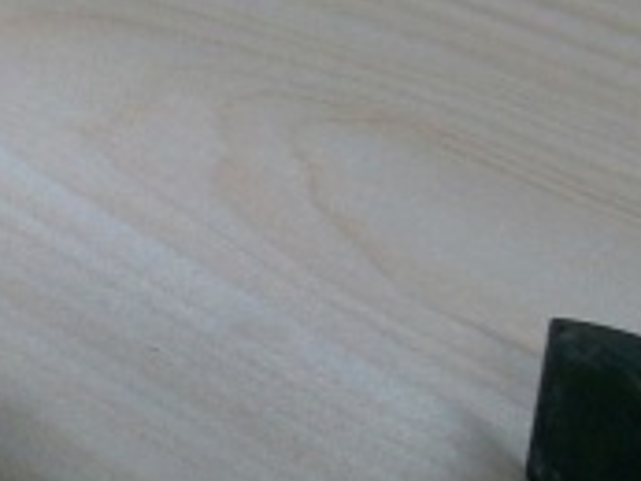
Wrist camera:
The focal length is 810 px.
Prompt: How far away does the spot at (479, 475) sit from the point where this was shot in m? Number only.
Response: 0.108

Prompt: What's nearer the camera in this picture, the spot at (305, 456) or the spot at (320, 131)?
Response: spot at (305, 456)

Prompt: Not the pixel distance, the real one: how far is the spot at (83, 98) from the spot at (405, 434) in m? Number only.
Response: 0.076

